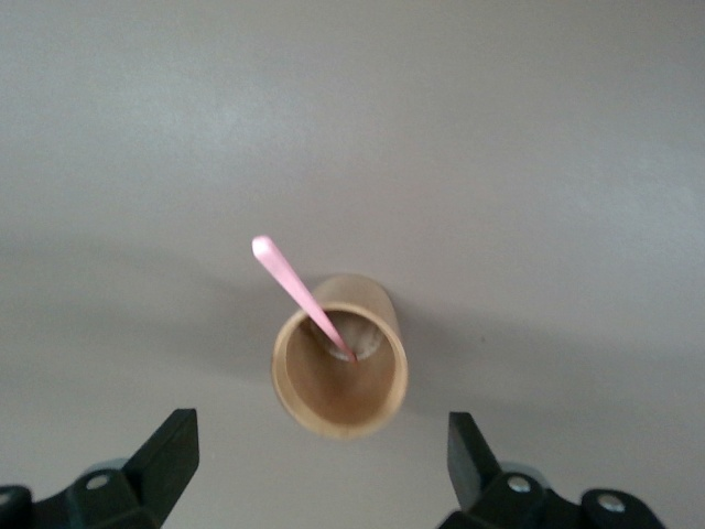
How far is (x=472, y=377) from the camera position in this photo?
0.38 m

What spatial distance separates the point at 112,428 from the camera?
393mm

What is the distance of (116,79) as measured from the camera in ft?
1.16

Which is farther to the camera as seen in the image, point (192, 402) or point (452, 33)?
point (192, 402)

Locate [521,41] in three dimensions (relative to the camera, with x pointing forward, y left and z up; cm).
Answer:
(34.0, -13.4, 18.1)

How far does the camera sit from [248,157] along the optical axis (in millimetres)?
359

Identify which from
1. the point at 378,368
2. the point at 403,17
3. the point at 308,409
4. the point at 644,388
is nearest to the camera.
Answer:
the point at 308,409

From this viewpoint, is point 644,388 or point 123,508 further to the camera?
point 644,388

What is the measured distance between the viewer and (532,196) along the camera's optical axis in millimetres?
355

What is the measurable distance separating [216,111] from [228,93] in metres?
0.02

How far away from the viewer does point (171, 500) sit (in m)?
0.13

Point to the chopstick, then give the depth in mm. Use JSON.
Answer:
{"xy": [301, 297], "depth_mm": 206}

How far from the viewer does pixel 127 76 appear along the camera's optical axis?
1.160 ft

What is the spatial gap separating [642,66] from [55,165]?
19.55 inches

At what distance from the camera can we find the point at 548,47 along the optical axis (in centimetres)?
34.0

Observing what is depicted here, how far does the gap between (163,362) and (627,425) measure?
1.380 feet

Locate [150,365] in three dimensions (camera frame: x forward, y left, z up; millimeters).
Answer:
(384, 186, -90)

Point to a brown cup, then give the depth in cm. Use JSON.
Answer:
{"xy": [340, 364], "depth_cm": 35.5}

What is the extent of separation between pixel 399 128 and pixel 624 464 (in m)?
0.36
